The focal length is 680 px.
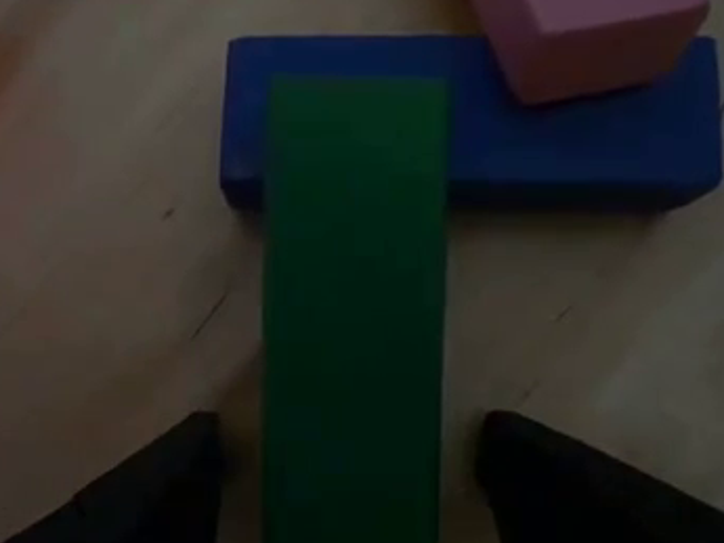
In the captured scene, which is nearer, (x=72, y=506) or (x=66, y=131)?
(x=72, y=506)

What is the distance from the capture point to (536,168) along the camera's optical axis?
0.107 metres

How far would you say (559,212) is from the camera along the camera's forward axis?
121mm

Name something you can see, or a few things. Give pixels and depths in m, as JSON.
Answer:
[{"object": "green block", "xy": [349, 315], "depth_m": 0.091}, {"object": "blue block", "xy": [563, 137], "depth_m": 0.108}]

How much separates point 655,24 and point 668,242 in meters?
0.039

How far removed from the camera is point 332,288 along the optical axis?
0.298ft

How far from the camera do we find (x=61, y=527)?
0.062 meters

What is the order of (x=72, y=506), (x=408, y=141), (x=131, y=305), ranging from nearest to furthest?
(x=72, y=506)
(x=408, y=141)
(x=131, y=305)

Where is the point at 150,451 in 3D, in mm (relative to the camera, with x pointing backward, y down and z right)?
(-83, 23, -27)

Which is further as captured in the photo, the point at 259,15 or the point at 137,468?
the point at 259,15

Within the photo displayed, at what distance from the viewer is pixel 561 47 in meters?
0.097

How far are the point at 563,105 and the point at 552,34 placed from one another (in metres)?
0.016

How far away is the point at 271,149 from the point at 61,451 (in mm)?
63

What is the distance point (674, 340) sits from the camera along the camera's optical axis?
11.9 centimetres

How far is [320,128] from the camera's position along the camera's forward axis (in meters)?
0.092

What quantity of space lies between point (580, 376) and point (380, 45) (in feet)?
0.207

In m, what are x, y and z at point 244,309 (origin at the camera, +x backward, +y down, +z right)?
(-0.116, 0.007, -0.020)

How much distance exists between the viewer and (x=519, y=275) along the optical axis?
4.71 inches
